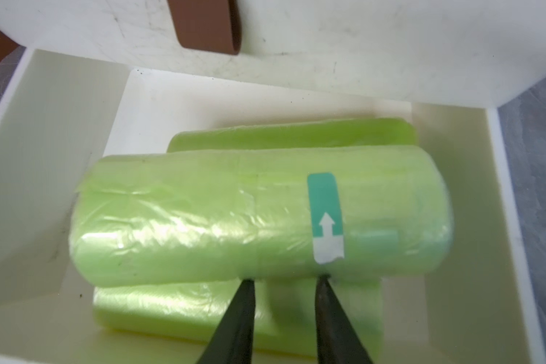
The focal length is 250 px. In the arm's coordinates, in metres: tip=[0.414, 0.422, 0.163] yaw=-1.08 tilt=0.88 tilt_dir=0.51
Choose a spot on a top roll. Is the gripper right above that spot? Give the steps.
Top roll: pixel (243, 219)
Spot straight below the gripper: (284, 291)
Gap right in the picture: about -0.014 m
Gap up in the picture: about 0.022 m
Picture right, in the arm's axes = (cos(yaw), sin(yaw)) = (cos(-1.08), sin(-1.08)) = (0.471, -0.882)
Picture up, in the arm's axes = (-sin(yaw), cos(yaw)) = (0.882, 0.471)
Move = gap right * picture right + gap up * picture up = -0.014 * (0.471, -0.882) + 0.022 * (0.882, 0.471) = (0.013, 0.023) m
Goal = tip + move = (0.414, 0.422) + (0.013, 0.023) = (0.427, 0.445) m
Length of the move = sqrt(0.013^2 + 0.023^2) = 0.026 m
Lined up (within 0.02 m)? 0.026 >= 0.02, so no
